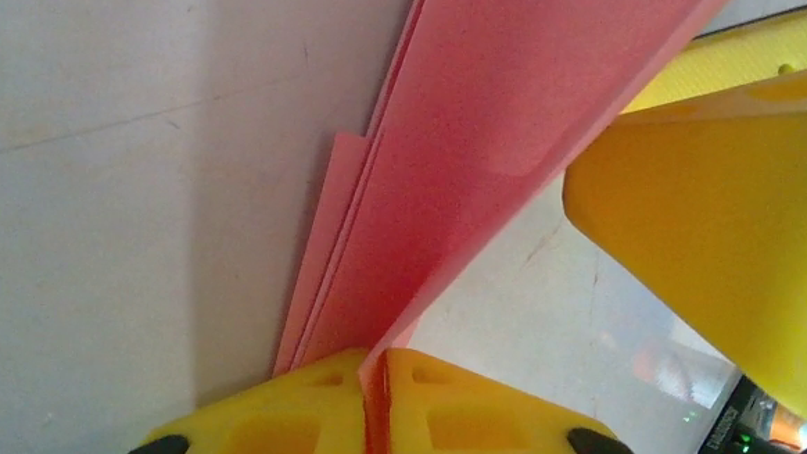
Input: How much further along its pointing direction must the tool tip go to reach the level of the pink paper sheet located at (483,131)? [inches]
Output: roughly 0.7 inches
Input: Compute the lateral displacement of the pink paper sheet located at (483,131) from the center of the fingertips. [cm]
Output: right: 1.8 centimetres
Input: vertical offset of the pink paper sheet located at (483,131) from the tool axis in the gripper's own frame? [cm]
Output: up: 3.8 centimetres
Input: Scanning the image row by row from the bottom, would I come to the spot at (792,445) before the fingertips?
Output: yes
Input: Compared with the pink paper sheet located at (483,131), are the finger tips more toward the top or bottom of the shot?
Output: bottom
